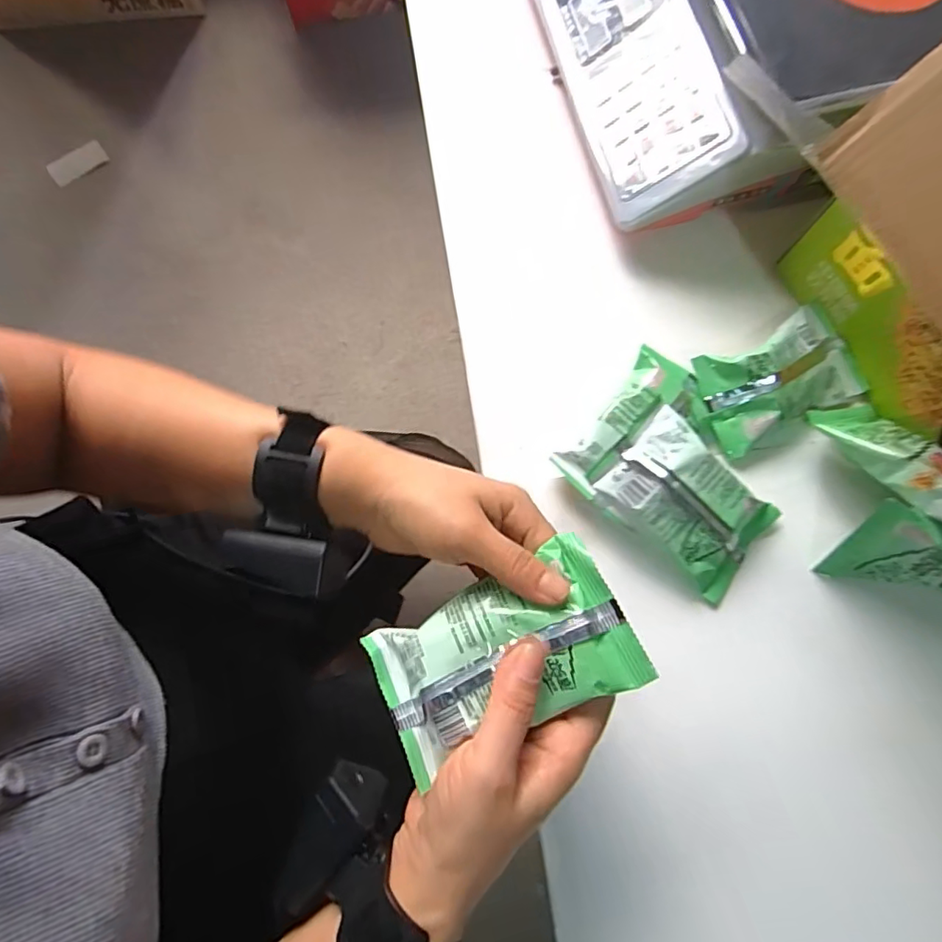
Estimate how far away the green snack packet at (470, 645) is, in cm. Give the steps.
Endpoints: (391, 714), (617, 603)
Physical size ≈ 12.7 cm
Size in pixels = √((617 − 391)² + (714 − 603)²) = 252 px
Focal length ≈ 560 px
Depth = focal length × physical size / size in pixels = 560 × 12.7 / 252 = 28.2 cm
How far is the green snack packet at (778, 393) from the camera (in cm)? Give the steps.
Endpoints: (707, 417), (846, 351)
Physical size ≈ 11.9 cm
Size in pixels = √((846 − 707)² + (417 − 351)²) = 154 px
Depth = focal length × physical size / size in pixels = 560 × 11.9 / 154 = 43.3 cm
